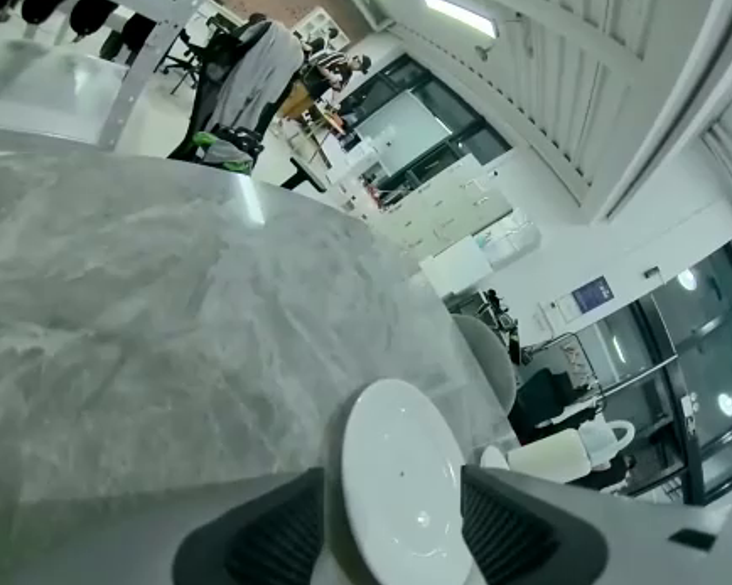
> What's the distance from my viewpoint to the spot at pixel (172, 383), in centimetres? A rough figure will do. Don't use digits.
eight centimetres
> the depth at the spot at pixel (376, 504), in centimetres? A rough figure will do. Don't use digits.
ten centimetres
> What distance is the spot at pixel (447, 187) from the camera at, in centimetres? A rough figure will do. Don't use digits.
two hundred ninety-one centimetres
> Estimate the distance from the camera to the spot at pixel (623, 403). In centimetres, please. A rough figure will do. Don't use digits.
two hundred four centimetres
